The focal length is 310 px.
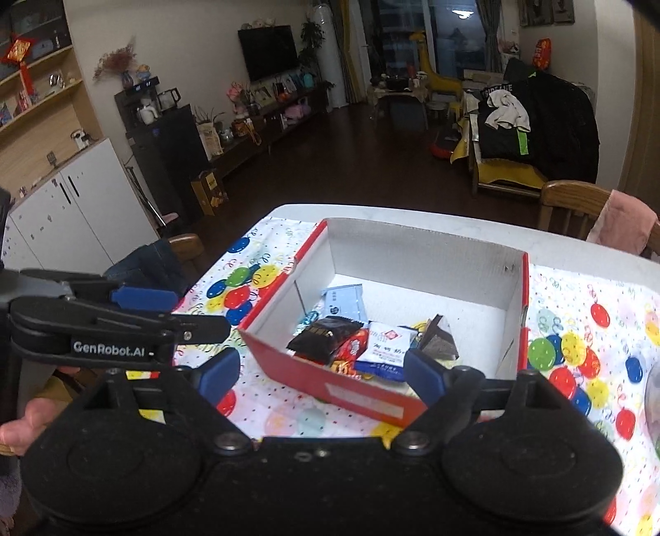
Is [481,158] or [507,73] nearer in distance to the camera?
[481,158]

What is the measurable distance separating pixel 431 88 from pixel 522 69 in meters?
1.435

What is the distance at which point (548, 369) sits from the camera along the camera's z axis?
0.305m

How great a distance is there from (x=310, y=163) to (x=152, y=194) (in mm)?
1454

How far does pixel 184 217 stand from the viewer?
2263 mm

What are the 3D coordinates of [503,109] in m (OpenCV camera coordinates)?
(1.048, -1.001, 1.359)

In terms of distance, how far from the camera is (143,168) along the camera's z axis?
2.057m

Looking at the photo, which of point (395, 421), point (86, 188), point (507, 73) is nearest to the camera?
point (395, 421)

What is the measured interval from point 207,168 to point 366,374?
2454 mm

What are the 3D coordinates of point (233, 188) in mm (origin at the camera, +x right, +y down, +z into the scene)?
(-829, -846, 2643)

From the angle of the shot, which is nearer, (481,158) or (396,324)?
(396,324)

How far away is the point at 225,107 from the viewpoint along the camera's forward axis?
9.003ft

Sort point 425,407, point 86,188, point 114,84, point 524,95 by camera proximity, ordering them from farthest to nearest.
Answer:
1. point 114,84
2. point 86,188
3. point 524,95
4. point 425,407

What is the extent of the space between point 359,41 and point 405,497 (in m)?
5.204

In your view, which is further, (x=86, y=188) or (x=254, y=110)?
(x=254, y=110)

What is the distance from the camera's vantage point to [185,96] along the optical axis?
225.5 cm

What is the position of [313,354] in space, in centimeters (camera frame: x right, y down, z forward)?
(-1.2, 8.2, 33.5)

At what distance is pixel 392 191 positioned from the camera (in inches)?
82.39

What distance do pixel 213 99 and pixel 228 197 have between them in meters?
1.144

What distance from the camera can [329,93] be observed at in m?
4.013

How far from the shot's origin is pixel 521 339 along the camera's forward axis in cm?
24.3

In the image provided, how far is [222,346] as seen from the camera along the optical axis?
0.436m

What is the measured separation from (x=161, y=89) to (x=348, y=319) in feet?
9.002
